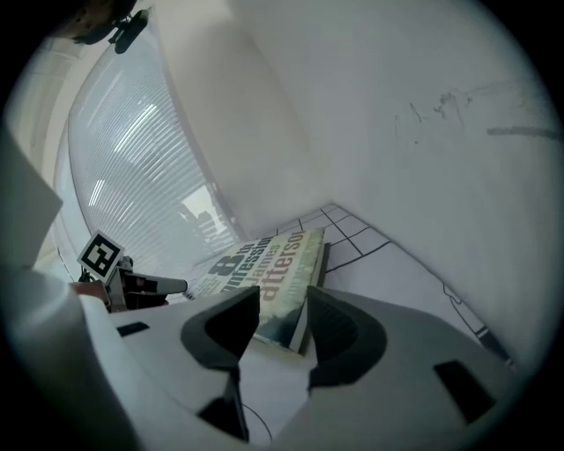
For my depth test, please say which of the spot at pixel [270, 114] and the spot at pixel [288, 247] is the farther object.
Probably the spot at pixel [270, 114].
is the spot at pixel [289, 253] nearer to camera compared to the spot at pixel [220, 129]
yes
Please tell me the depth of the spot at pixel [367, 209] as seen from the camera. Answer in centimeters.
It's about 19.8 cm away.
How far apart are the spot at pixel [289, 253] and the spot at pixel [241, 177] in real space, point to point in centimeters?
approx 26.6 cm
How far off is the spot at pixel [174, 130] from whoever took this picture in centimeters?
I'd say 29.7 cm.
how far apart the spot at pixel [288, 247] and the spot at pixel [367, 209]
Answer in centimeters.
Just about 14.5 cm.
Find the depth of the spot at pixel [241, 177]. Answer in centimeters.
Around 34.5 cm.
